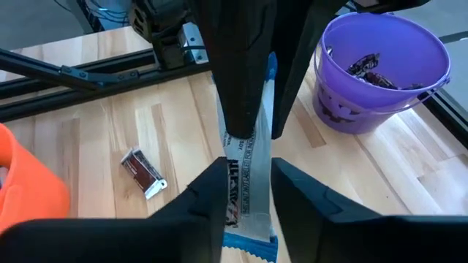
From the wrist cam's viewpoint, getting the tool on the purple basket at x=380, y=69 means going up.
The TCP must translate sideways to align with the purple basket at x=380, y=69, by 215 millimetres right.
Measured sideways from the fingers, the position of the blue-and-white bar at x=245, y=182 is 5 millimetres left.
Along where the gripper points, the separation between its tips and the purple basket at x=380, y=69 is 275 millimetres.
